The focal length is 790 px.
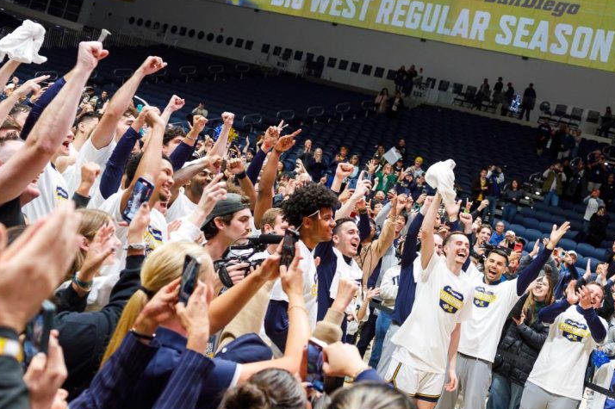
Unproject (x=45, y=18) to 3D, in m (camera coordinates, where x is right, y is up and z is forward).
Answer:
(-9.37, 6.70, 29.11)

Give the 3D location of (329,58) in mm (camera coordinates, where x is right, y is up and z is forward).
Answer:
(725, 4785, 25788)

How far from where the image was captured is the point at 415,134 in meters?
19.6

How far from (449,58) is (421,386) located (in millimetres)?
19577

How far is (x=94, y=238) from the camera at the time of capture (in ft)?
9.29

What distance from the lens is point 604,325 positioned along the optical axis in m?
5.61

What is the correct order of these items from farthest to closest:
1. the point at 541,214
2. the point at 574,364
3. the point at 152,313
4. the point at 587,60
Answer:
the point at 587,60, the point at 541,214, the point at 574,364, the point at 152,313

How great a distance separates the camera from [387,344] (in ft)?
20.8

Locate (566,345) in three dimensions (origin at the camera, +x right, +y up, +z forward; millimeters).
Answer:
(1885, -1032, 5638)

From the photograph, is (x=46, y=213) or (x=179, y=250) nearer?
(x=179, y=250)

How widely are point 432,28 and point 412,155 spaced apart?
12.0 feet

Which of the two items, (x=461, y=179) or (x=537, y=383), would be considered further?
(x=461, y=179)

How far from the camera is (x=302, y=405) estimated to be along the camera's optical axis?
1999 mm

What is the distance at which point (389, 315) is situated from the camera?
6.75 m

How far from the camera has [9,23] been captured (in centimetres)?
2962

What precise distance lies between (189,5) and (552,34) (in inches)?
624

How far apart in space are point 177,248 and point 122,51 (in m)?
27.4

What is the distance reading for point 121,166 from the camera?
4.40m

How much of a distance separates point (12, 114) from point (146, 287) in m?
3.96

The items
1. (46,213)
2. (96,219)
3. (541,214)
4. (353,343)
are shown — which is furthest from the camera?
(541,214)

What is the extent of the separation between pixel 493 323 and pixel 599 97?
16.8m

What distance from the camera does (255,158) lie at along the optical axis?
564cm

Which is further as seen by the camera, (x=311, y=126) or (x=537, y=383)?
(x=311, y=126)
